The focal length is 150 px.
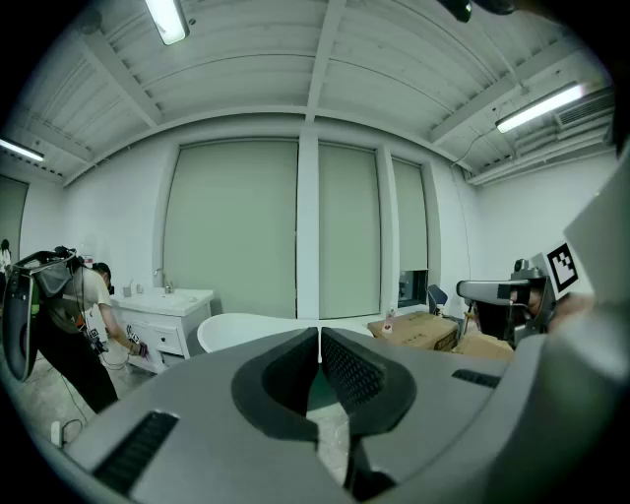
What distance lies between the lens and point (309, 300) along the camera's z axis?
4.571 ft

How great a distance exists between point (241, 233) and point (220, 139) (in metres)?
1.271

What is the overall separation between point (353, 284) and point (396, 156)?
74.05 inches

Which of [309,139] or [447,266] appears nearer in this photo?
[309,139]

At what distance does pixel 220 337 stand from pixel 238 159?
180.2 cm

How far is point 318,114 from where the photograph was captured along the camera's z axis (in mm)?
1306

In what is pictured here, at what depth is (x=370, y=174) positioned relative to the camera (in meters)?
1.706

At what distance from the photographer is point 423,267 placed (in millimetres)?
1814

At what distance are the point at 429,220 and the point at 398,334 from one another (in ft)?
5.434

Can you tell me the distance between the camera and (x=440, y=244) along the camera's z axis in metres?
1.642

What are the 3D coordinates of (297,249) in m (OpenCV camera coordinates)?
(-0.182, -0.029, 1.385)

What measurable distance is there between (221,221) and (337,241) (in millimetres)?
1262

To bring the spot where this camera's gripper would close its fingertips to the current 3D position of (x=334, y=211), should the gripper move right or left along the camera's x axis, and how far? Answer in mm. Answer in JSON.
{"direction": "right", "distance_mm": 182}

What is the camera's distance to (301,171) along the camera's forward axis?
55.21 inches

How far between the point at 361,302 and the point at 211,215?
6.423 feet

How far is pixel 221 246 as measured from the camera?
1398 mm

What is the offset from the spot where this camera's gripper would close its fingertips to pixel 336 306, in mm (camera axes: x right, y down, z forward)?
(205, 554, 1492)

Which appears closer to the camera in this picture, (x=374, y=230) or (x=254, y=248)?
(x=254, y=248)

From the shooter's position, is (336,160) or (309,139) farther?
(336,160)

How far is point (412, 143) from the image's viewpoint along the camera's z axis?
1620 millimetres

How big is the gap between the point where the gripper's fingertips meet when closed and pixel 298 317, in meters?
1.403

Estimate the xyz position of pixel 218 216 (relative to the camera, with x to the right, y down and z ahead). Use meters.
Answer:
(-1.059, -0.392, 1.395)

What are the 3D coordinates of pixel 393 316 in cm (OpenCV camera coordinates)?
(61.4, 51.7, 107.0)

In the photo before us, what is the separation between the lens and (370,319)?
60.92 inches

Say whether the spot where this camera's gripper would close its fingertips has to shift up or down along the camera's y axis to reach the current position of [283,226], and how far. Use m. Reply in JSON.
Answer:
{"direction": "up", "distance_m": 0.323}
